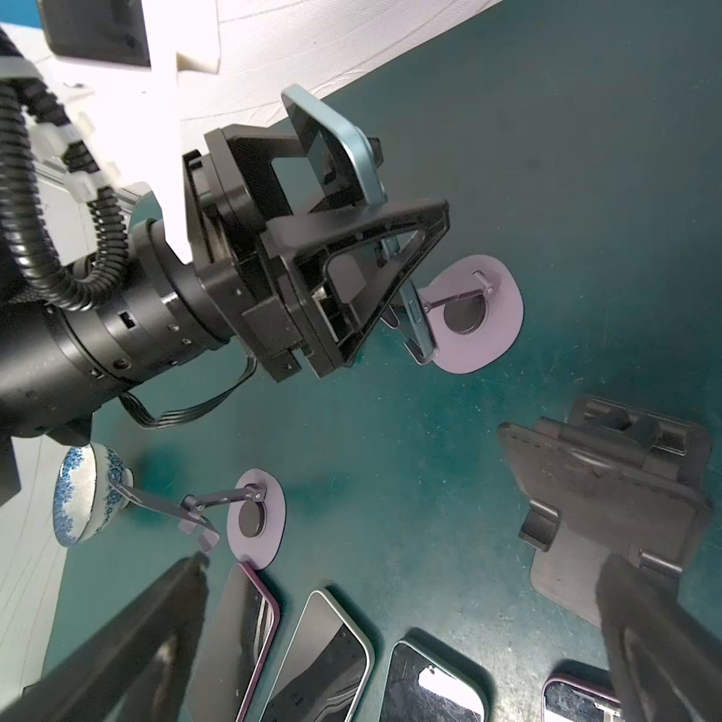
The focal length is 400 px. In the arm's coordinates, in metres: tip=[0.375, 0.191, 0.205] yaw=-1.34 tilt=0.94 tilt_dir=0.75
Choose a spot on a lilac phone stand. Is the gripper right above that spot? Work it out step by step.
Lilac phone stand: at (482, 313)
Going straight down, the gripper lands at: (554, 526)
Error right in the picture ≈ -0.045 m
Error up in the picture ≈ 0.132 m
Picture right, in the arm's axes = (cos(yaw), sin(yaw)) = (cos(-1.34), sin(-1.34)) = (0.229, -0.973)
Picture up, in the arm's axes = (-sin(yaw), cos(yaw)) = (0.973, 0.229)
Move = error right * picture right + error up * picture up = -0.045 * (0.229, -0.973) + 0.132 * (0.973, 0.229) = (0.118, 0.074) m
New position = tip + move = (0.375, 0.191) + (0.118, 0.074) = (0.493, 0.265) m
Length of the move = sqrt(0.118^2 + 0.074^2) = 0.139 m
Lined up (within 0.02 m)? 0.139 >= 0.02, so no
